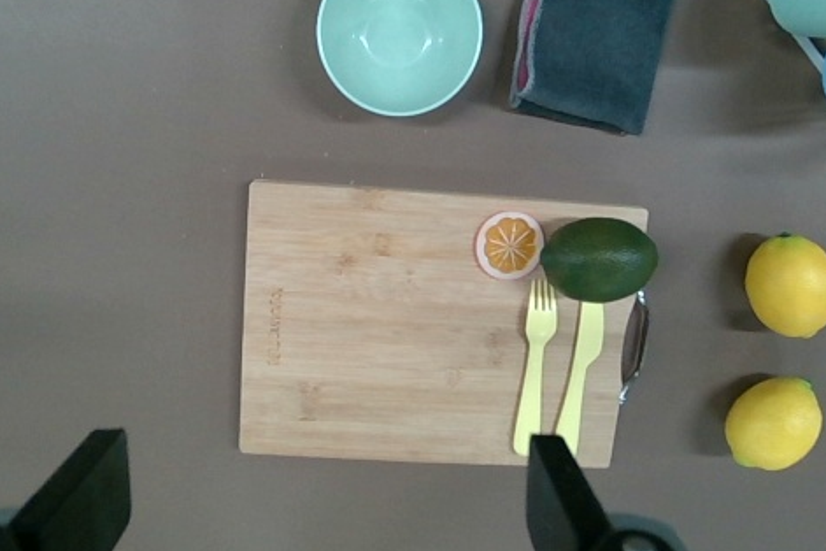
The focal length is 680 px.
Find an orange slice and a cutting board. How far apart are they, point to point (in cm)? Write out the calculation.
Orange slice: pixel (509, 239), depth ~ 55.9 cm
Cutting board: pixel (384, 348), depth ~ 57.6 cm
Difference across the image ~ 13.8 cm
Depth difference = 57.6 - 55.9 = 1.7 cm
Distance = sqrt(difference across the image**2 + depth difference**2) = sqrt(13.8**2 + 1.7**2) = 13.9 cm
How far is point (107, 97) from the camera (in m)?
0.54
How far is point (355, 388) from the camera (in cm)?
58.2
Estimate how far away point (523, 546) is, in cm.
62.4
